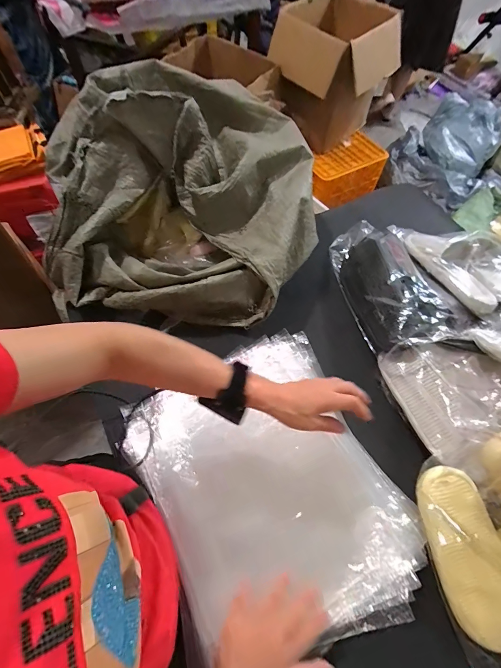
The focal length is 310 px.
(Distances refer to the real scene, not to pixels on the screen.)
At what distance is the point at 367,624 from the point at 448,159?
1970 millimetres

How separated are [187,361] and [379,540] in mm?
383

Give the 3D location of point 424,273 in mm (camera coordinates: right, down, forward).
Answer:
(362, -125, 649)

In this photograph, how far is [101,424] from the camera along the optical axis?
55.3 centimetres

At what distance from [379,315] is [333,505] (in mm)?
356

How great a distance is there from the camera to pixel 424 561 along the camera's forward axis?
1.412 feet

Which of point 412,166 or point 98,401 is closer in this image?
point 98,401

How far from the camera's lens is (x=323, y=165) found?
4.875ft

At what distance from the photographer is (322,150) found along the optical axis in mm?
1496

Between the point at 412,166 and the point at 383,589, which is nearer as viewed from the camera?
the point at 383,589

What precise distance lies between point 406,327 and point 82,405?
58.5 centimetres

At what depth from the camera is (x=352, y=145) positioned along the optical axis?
63.81 inches

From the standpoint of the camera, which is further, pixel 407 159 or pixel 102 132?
pixel 407 159

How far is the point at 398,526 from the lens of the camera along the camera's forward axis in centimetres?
45.3

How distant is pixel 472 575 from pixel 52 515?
566mm

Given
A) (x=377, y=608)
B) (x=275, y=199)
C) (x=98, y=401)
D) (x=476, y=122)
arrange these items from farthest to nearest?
(x=476, y=122)
(x=275, y=199)
(x=98, y=401)
(x=377, y=608)

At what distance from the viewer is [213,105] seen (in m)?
0.752

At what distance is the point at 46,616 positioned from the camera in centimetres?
17.1

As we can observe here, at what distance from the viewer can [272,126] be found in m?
0.720

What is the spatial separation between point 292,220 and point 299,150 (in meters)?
0.197

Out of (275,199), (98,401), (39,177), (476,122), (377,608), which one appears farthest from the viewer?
(476,122)

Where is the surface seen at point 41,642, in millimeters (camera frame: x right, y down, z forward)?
(-110, 162, 165)

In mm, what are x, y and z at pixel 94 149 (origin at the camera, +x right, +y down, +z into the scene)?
(-302, -357, 605)
